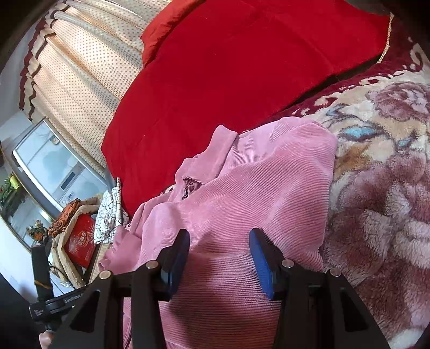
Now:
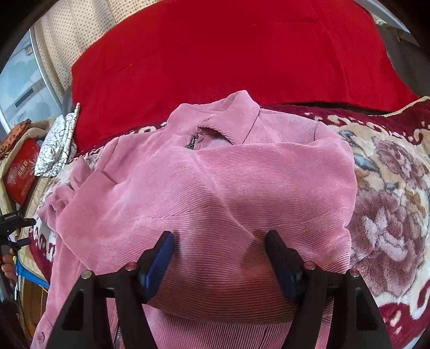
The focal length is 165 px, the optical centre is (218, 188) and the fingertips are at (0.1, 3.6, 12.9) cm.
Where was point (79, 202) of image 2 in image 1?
[117, 258]
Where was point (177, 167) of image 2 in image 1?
[159, 221]
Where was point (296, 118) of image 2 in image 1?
[263, 129]
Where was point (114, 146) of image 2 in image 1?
[141, 210]
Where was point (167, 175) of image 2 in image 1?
[155, 228]
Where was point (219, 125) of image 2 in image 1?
[192, 172]
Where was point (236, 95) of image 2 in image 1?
[213, 135]
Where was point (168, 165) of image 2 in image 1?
[155, 220]
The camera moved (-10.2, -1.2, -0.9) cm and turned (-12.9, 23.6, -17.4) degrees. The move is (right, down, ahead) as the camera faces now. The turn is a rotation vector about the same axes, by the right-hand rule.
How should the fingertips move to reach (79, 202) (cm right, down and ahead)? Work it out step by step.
Same point in image 1: (117, 258)
Lens distortion: significant, but it mostly cancels in the depth
Without the rotation = (117, 258) rotated by (12.9, -23.6, 17.4) degrees = (-26, 181)
Disparity in x = -26 - 79 = -105 px
Pixels from centre = -26 - 218 = -244 px
Depth = (focal length * move right - pixels from centre * move ahead) / disparity = (165 * (-10.2) - (-244) * (-0.9)) / (-105) = (-1683 - 219.6) / (-105) = -1902.6 / (-105) = 18.1 cm
Right of the camera: about -20.8 cm
Down from the camera: about 2.2 cm
Offset = (right, down, depth) - fingertips = (-20.8, 2.2, 18.1) - (0.1, 3.6, 12.9) = (-20.9, -1.4, 5.2) cm
Between the fingers? no
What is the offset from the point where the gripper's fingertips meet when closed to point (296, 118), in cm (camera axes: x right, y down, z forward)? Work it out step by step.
Same point in image 1: (263, 129)
Lens distortion: too large to triangulate
Depth: about 19.6 cm
Right of the camera: about 10.8 cm
Down from the camera: about -9.7 cm
Offset = (right, down, depth) - fingertips = (10.8, -9.7, 19.6) - (0.1, 3.6, 12.9) = (10.7, -13.3, 6.7) cm
Between the fingers? no
